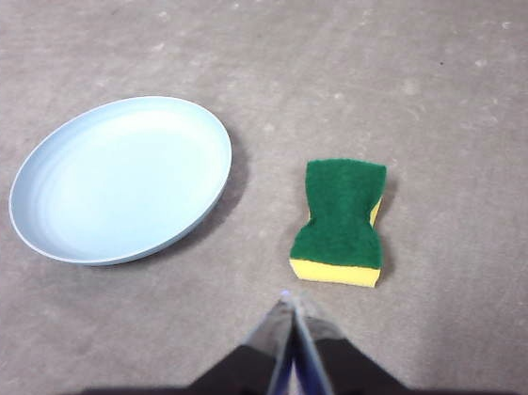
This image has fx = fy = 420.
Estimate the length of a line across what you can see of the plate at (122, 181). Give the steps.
Physical span ~ 19.6 cm
Opposite edges: (13, 225), (229, 138)
Span in the image = sqrt((229 - 13)**2 + (225 - 138)**2) = 233 px
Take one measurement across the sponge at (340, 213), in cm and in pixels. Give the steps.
Physical span ~ 10.2 cm
Opposite edges: (333, 281), (346, 159)
Span in the image = sqrt((346 - 333)**2 + (281 - 159)**2) = 123 px
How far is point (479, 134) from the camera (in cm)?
40.9
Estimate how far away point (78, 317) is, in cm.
33.3
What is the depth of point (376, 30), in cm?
52.5
